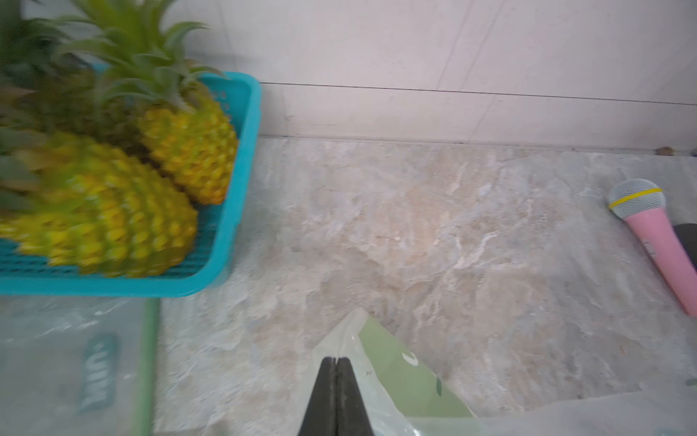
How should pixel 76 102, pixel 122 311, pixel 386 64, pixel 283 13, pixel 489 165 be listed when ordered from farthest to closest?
pixel 489 165
pixel 386 64
pixel 283 13
pixel 122 311
pixel 76 102

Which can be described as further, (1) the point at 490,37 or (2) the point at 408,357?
(1) the point at 490,37

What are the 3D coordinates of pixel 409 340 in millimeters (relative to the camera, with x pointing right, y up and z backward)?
(79, -118, -273)

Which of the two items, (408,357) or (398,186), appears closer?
(408,357)

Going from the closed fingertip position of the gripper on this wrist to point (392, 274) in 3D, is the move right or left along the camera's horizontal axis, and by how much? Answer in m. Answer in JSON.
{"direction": "right", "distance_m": 0.067}

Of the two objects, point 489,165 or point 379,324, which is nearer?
point 379,324

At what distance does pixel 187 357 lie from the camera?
0.824 feet

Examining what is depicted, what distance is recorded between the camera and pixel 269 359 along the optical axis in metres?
0.255

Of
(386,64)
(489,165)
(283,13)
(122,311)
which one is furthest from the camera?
(489,165)

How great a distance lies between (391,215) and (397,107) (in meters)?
0.175

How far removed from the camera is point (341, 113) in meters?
0.395

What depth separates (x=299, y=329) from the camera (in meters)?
0.269

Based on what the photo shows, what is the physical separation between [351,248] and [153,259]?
0.693 feet

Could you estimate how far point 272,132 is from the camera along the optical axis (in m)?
0.402

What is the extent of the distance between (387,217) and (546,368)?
240 millimetres

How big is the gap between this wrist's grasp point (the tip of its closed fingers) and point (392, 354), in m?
0.187

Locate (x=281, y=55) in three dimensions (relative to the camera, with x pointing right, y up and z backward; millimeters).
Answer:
(-76, 216, -325)

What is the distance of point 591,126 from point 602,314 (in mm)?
308

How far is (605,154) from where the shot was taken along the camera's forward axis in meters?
0.421

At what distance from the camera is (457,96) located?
0.376 m

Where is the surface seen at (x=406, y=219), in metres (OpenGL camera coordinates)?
(0.095, 0.011, -0.341)

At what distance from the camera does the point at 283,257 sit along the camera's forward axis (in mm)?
304

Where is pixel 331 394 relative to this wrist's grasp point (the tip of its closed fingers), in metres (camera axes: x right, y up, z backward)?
(-0.002, 0.004, 0.022)

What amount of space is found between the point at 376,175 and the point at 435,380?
0.838 feet

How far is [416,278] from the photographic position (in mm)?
305

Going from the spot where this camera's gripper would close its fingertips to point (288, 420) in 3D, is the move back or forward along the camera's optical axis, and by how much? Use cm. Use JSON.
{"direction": "forward", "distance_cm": 13.8}

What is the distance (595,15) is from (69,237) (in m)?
0.565
